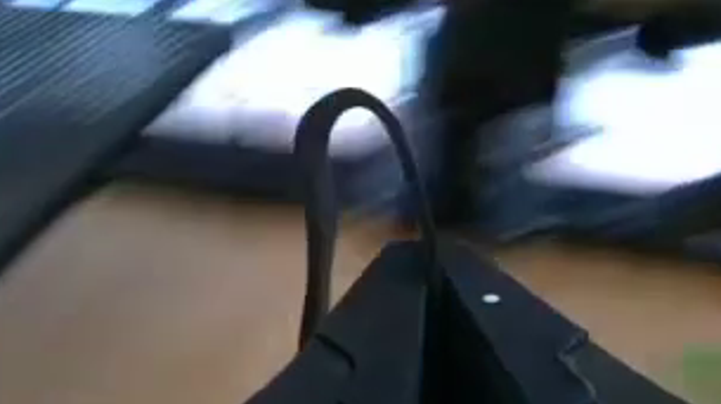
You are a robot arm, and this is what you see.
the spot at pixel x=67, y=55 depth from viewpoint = 404 millimetres
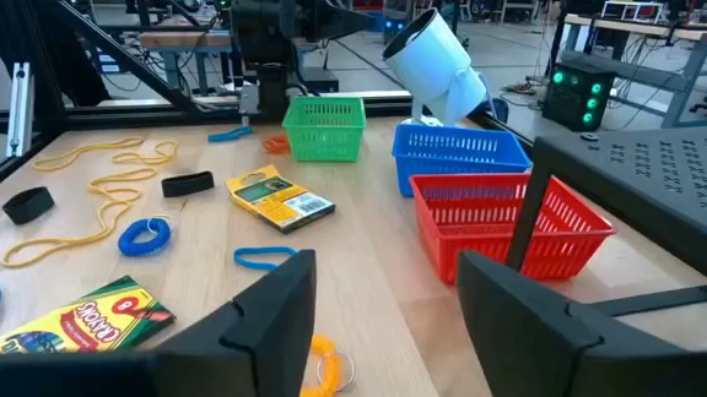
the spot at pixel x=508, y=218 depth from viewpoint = 425 millimetres
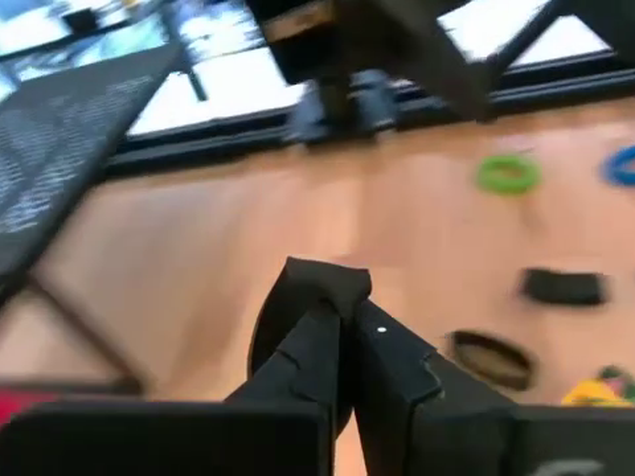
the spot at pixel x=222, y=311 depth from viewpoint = 376 millimetres
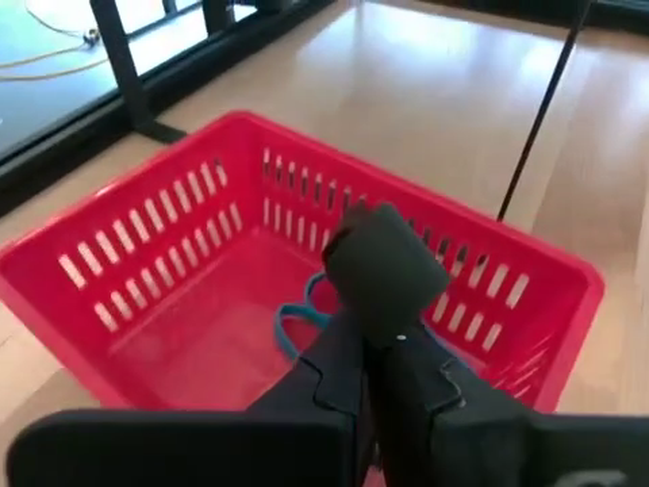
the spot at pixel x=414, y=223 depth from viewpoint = 157 millimetres
